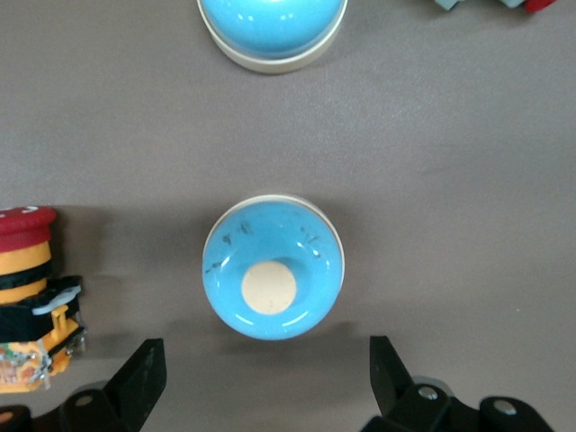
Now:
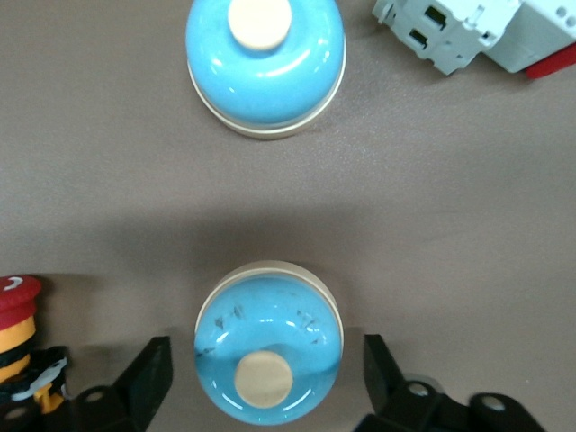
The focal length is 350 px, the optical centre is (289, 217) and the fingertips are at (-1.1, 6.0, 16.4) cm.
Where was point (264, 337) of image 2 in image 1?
[270, 250]
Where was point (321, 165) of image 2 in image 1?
[325, 101]
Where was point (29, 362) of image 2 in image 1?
[46, 286]
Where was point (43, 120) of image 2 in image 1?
[55, 54]
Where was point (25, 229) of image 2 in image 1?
[39, 163]
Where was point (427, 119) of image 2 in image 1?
[428, 54]
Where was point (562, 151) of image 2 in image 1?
[558, 85]
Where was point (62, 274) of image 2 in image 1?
[75, 206]
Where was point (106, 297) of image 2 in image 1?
[117, 229]
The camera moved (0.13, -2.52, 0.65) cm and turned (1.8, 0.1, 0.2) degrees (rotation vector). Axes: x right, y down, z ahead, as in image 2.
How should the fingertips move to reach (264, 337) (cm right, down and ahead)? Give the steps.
Same point in image 1: (270, 250)
Lens distortion: small
Without the rotation = (270, 250) rotated by (-1.8, -0.1, -0.2) degrees = (269, 261)
Parallax in y = 261 − 337 = -76 px
Pixels from centre = 261 − 217 = 44 px
Depth = (focal length × move down − pixels from centre × move ahead) ÷ parallax = (350 × (-2.52) − 44 × 0.65) ÷ (-76) = (-882 − 28.6) ÷ (-76) = -910.6 ÷ (-76) = 12.0 cm
Right of the camera = (x − centre x) × depth ÷ focal length = (264 − 289) × 12.0 ÷ 350 = -0.9 cm
Down from the camera = (y − centre y) × depth ÷ focal length = (337 − 217) × 12.0 ÷ 350 = 4.1 cm
From the fingertips = (right, down, depth) − fingertips = (-0.9, 4.1, 12.0) − (-1.1, 6.0, 16.4) = (0.2, -1.9, -4.4) cm
Would the fingertips close on that exact spot? no
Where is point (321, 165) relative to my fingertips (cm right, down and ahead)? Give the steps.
Same point in image 1: (325, 101)
Lens distortion: small
Without the rotation = (325, 101) rotated by (-1.8, -0.1, -0.2) degrees = (324, 113)
Parallax in y = 113 − 165 = -52 px
Pixels from centre = 113 − 217 = -104 px
Depth = (focal length × move down − pixels from centre × move ahead) ÷ parallax = (350 × (-2.52) − (-104) × 0.65) ÷ (-52) = (-882 − (-67.6)) ÷ (-52) = -814.4 ÷ (-52) = 15.7 cm
Right of the camera = (x − centre x) × depth ÷ focal length = (321 − 289) × 15.7 ÷ 350 = 1.4 cm
Down from the camera = (y − centre y) × depth ÷ focal length = (165 − 217) × 15.7 ÷ 350 = -2.3 cm
From the fingertips = (right, down, depth) − fingertips = (1.4, -2.3, 15.7) − (-1.1, 6.0, 16.4) = (2.5, -8.3, -0.7) cm
Would the fingertips close on that exact spot? no
